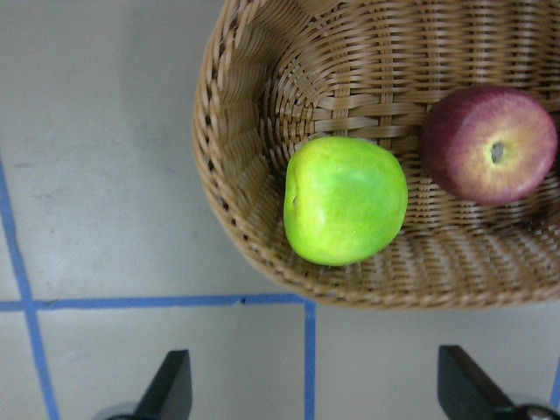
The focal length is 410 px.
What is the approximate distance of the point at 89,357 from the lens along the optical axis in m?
0.357

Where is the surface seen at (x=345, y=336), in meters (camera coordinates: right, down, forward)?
(0.056, 0.112, 0.360)

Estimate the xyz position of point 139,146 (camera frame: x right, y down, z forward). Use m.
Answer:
(-0.106, -0.048, 0.305)

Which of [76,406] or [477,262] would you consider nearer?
[477,262]

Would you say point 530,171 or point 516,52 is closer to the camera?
point 530,171

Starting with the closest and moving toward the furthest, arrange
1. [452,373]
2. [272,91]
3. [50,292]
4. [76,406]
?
[452,373]
[272,91]
[50,292]
[76,406]

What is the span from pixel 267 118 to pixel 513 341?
29.7 cm

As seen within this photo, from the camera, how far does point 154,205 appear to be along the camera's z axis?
318 millimetres

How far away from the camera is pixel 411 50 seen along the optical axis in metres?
0.281

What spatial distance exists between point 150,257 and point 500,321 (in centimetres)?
30.8

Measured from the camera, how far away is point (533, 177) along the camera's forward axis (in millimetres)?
246

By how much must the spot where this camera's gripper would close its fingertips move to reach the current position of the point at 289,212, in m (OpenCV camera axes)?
(-0.007, -0.056, 0.090)

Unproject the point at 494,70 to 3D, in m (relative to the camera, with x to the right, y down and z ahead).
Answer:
(0.151, -0.099, 0.288)

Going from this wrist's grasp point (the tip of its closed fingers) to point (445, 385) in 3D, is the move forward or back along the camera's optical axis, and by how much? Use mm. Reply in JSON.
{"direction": "back", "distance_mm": 21}

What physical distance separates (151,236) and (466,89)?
25.2 centimetres

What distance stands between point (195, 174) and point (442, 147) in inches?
6.95

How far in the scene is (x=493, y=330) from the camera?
36.3cm

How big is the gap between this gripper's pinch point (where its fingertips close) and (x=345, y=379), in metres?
0.239

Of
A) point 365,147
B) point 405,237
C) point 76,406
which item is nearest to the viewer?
point 365,147

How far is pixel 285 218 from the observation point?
0.258 metres

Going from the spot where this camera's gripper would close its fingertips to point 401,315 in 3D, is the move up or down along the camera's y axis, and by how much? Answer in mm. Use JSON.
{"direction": "down", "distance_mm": 34}

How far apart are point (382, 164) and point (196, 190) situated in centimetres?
14.8

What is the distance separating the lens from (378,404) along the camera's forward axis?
0.383 meters

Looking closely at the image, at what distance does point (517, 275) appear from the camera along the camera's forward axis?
285 millimetres

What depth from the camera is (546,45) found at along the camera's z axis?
0.943 ft

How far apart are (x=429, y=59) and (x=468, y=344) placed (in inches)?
9.83
